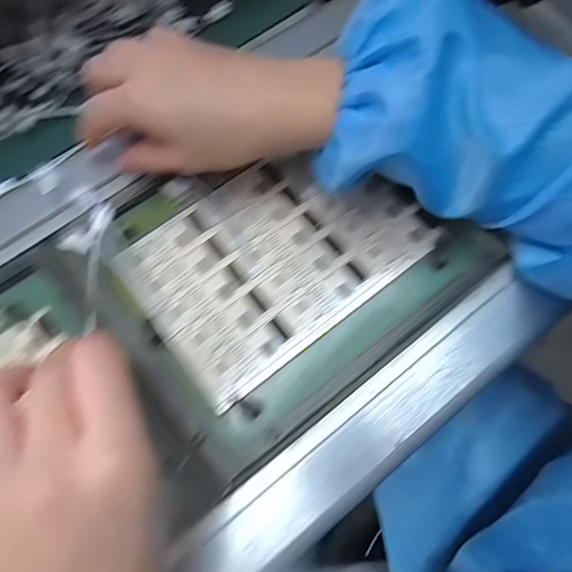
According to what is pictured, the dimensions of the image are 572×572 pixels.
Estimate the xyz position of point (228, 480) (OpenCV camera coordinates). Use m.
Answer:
(-0.034, 0.115, 0.259)

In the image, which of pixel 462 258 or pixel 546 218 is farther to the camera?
pixel 462 258

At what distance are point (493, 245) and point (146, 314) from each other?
0.237 metres

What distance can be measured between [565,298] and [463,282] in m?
0.060

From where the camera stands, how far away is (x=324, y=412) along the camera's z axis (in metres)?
0.272

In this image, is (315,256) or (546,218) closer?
(546,218)

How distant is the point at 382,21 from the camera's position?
21.5cm

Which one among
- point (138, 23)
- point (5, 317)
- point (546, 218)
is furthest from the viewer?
point (138, 23)

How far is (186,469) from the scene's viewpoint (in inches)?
10.11

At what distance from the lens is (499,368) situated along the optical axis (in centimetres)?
27.3

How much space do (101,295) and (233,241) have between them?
93 millimetres

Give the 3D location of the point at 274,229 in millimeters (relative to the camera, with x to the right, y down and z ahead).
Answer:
(-8, -40, 311)

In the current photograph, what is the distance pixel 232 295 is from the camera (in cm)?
29.4

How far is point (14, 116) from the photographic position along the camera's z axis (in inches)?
12.74

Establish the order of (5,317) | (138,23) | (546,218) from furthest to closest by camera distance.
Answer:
1. (138,23)
2. (5,317)
3. (546,218)

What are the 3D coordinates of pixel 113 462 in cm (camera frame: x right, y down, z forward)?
(-6.2, 6.3, 15.6)

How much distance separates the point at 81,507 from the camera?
14.9cm

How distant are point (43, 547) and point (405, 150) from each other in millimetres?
218

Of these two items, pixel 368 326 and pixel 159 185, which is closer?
pixel 368 326

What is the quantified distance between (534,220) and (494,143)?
0.216 feet

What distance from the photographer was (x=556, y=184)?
24.4 cm

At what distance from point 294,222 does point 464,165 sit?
12.1cm

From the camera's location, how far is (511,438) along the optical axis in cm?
44.0
